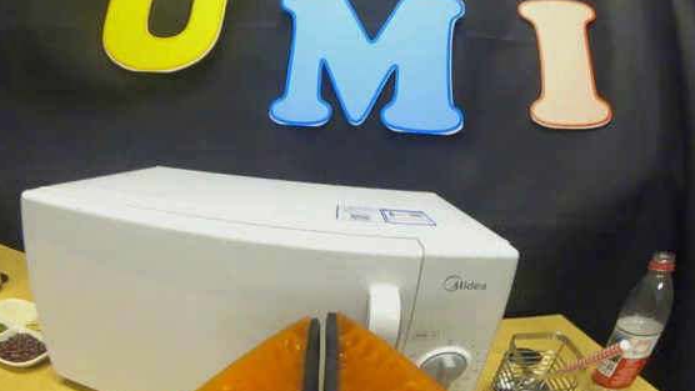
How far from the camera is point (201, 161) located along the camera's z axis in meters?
0.69

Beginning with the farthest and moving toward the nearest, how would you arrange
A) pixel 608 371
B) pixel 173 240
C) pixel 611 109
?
1. pixel 611 109
2. pixel 608 371
3. pixel 173 240

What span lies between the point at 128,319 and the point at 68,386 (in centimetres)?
16.8

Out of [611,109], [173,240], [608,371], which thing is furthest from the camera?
[611,109]

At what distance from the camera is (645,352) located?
1.049 feet

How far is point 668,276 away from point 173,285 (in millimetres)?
459

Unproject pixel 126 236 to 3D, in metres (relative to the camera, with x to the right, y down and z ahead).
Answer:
(-0.154, 0.037, 0.258)

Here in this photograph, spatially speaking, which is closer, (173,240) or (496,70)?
(173,240)

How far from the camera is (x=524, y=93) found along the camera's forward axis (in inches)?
25.56

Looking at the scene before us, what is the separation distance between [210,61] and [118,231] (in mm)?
533

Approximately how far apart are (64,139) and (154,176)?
42.5 centimetres

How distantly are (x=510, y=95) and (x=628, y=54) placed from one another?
0.29 metres

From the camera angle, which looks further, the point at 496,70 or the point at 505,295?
the point at 496,70

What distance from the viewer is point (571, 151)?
62.9cm

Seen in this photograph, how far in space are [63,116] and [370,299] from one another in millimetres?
755

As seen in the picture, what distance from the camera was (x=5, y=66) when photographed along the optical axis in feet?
2.05

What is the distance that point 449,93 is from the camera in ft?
2.20

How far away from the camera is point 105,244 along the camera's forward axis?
25.9cm

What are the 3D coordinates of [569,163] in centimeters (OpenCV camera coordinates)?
(38.1, -5.5, 62.9)

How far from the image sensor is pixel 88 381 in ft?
0.97

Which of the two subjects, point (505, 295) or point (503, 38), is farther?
point (503, 38)

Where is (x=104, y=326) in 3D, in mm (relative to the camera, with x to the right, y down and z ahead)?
(-194, 128, 276)

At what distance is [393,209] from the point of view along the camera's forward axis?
38.5cm
